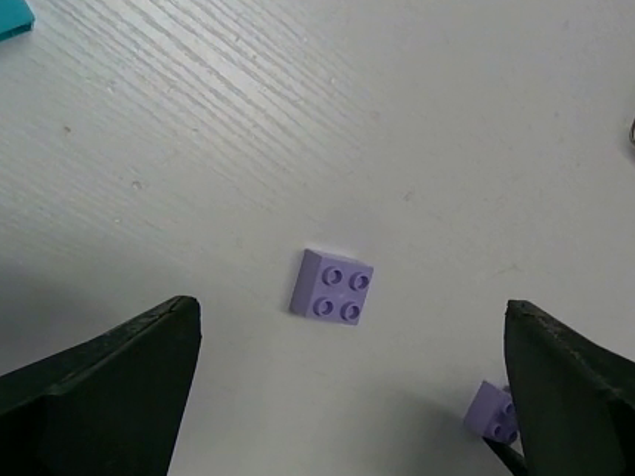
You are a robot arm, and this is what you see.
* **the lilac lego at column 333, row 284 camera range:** 284 millimeters
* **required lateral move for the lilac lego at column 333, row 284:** Left
